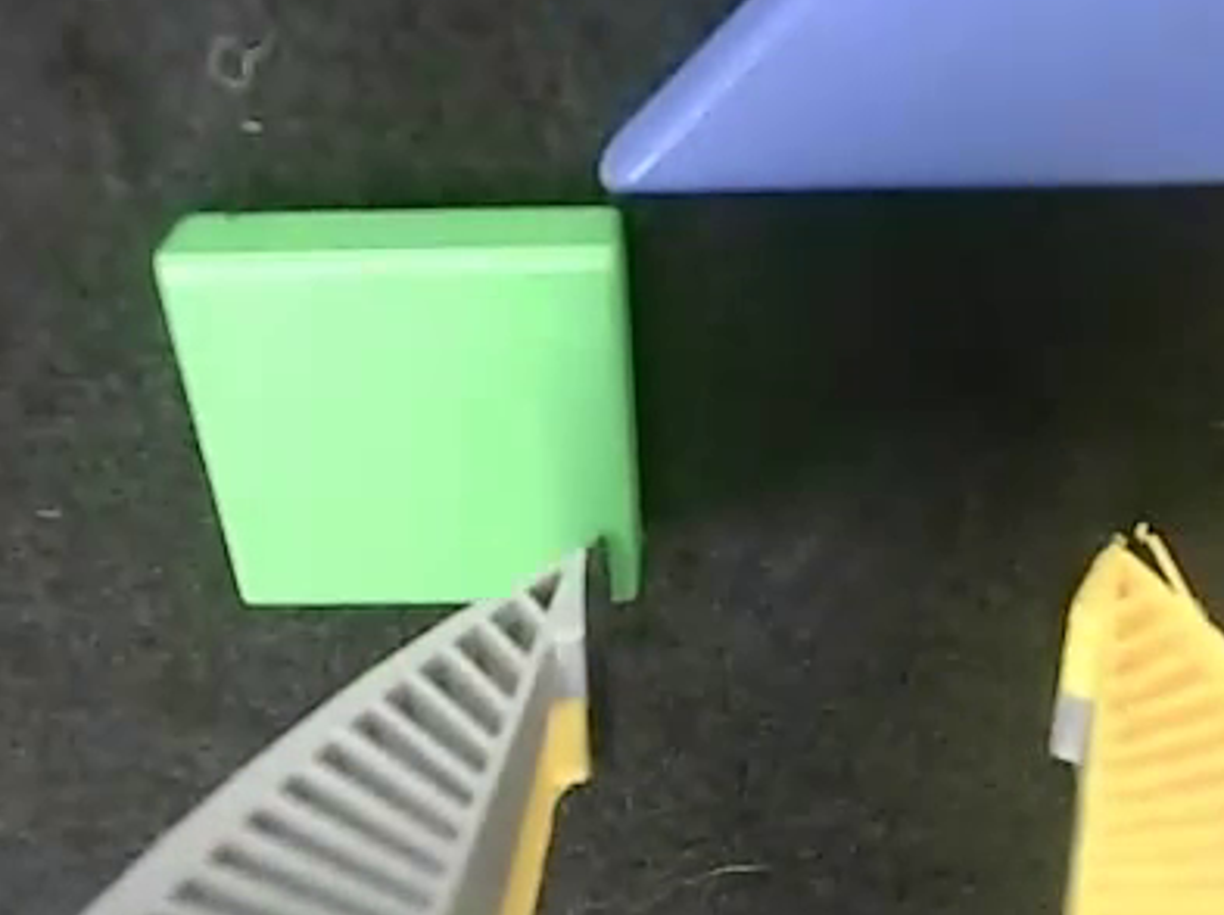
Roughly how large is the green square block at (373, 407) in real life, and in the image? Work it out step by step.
Actual size ≈ 3.5 cm
Edges: (195, 413), (631, 399)
Apparent size = sqrt((631 - 195)^2 + (413 - 399)^2) = 436 px
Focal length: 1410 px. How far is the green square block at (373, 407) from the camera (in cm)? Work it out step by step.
Depth = focal length * actual size / apparent size = 1410 * 3.5 / 436 = 11.3 cm
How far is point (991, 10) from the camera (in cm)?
9.2
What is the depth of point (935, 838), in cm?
15.5
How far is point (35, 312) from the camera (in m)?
0.119
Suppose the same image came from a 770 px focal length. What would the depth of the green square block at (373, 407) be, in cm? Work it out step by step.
Depth = focal length * actual size / apparent size = 770 * 3.5 / 436 = 6.2 cm
